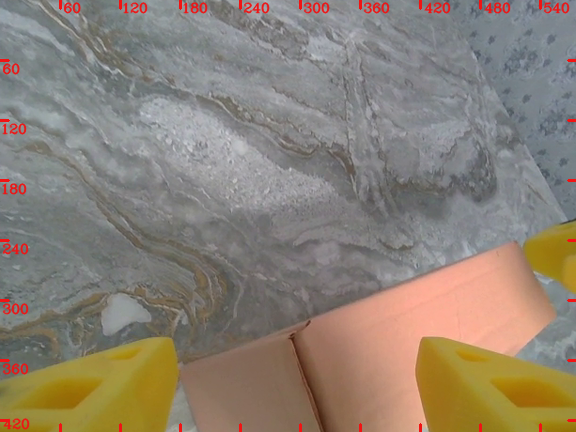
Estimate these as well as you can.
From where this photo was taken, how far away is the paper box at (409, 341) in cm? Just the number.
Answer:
12.4
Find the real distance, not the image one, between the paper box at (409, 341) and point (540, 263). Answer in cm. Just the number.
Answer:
13.7
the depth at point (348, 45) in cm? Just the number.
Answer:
37.4
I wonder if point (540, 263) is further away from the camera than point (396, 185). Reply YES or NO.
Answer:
NO.
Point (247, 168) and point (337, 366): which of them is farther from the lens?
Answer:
point (247, 168)
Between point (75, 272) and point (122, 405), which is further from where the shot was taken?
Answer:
point (75, 272)
